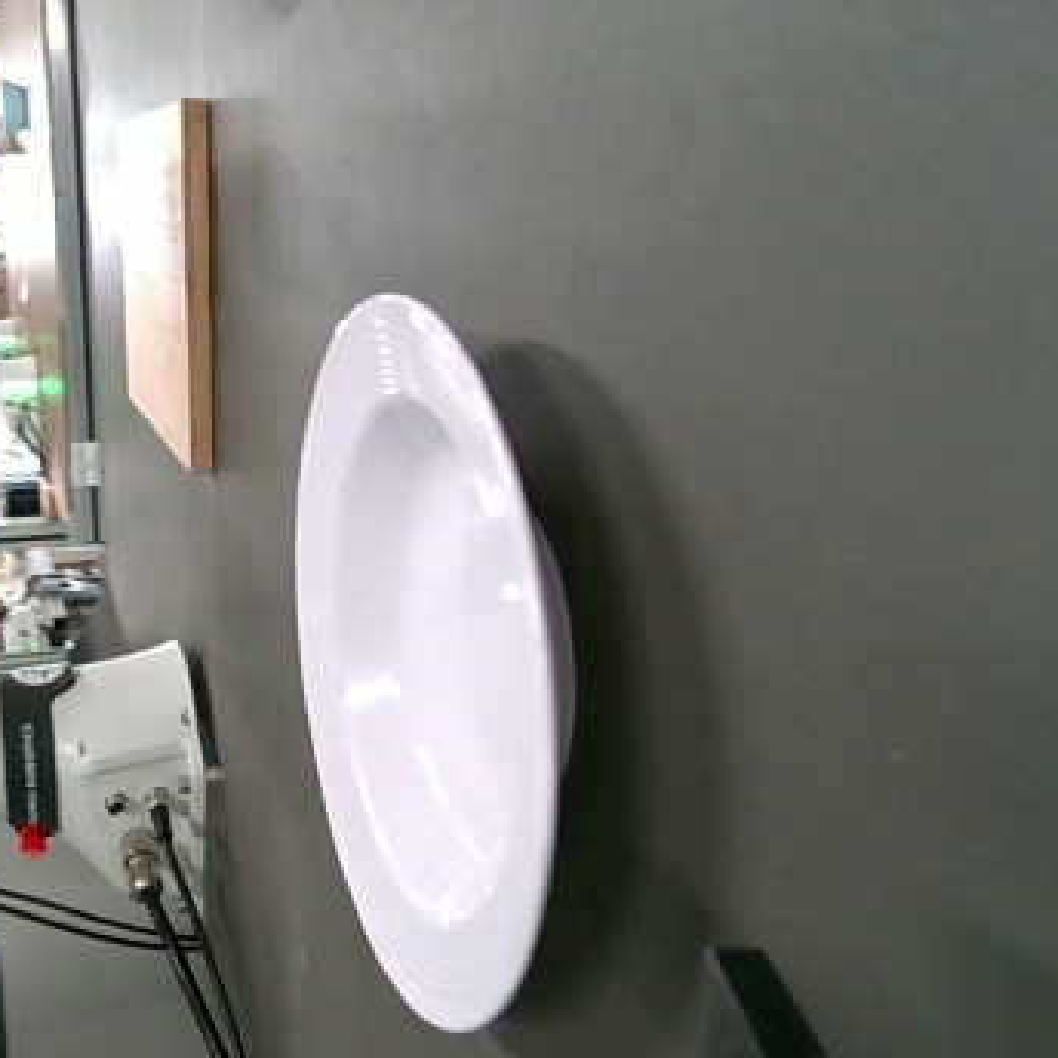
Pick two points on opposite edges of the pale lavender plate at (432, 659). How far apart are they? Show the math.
True size ~ 20.0 cm
Edges: (396, 297), (477, 1028)
Size in the image = sqrt((477 - 396)**2 + (1028 - 297)**2) = 735 px
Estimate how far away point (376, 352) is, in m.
0.360
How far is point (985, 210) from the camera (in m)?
0.186
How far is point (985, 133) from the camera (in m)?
0.185
